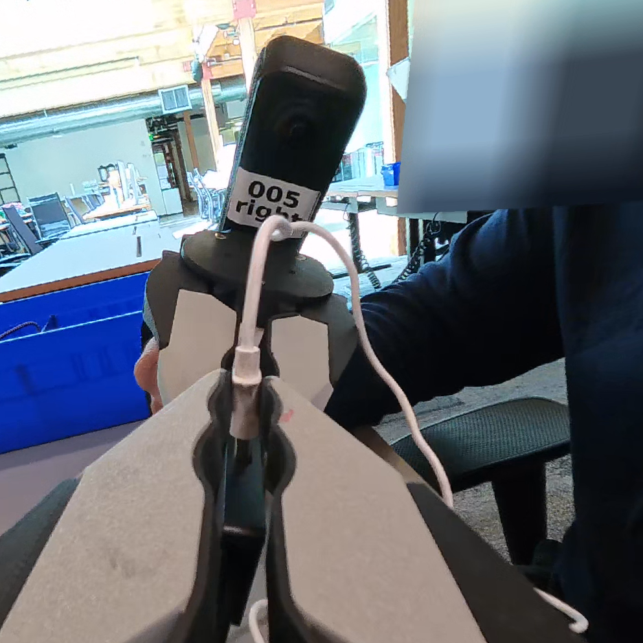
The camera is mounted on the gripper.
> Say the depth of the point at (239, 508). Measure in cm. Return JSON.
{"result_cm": 11.9}
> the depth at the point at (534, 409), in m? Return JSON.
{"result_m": 0.545}
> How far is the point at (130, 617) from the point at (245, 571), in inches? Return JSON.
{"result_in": 2.3}
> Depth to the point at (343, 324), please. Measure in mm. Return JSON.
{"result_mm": 236}
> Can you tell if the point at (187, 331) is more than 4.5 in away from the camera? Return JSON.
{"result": true}
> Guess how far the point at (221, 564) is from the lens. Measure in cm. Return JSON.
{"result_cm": 11.2}
